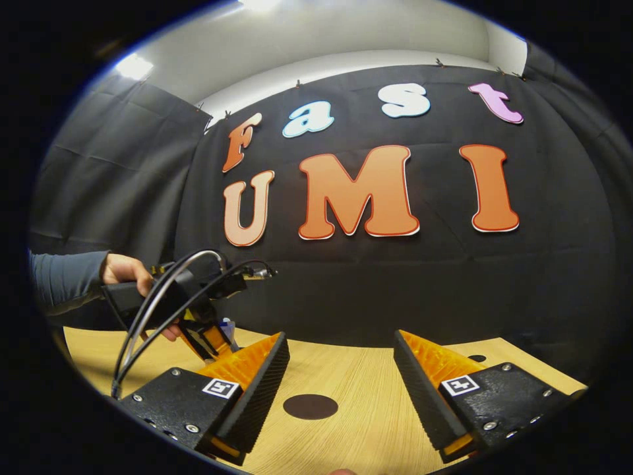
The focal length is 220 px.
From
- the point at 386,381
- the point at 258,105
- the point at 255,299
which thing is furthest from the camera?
the point at 258,105

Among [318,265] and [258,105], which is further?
[258,105]

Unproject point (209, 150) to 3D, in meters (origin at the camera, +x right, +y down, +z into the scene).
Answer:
(-0.648, -0.584, 1.033)

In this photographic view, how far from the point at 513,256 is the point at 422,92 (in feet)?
2.332

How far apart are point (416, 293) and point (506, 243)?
0.979ft

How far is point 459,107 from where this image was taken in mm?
457

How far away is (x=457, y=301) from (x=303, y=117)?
93.8 centimetres

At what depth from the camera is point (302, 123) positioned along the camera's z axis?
754 millimetres

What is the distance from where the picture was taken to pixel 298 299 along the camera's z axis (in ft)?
2.150

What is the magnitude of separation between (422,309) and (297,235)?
46.4 centimetres

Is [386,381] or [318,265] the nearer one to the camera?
[386,381]

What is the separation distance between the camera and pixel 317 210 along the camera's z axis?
0.661m

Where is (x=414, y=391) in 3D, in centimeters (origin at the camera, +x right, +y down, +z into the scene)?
(4.9, 9.3, 7.3)

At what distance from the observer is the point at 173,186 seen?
934 mm

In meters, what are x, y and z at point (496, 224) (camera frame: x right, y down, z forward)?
(0.464, -0.044, 0.400)

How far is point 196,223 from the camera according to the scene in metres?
0.964

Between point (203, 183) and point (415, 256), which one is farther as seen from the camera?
point (203, 183)

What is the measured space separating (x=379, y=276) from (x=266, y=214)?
47.5cm

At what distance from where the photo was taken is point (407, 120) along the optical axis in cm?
54.9

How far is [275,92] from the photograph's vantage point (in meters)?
0.916

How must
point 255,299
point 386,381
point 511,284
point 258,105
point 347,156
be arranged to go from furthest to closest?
point 258,105, point 255,299, point 347,156, point 511,284, point 386,381

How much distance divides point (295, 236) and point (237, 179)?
461 millimetres

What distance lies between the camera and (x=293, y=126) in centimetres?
77.5
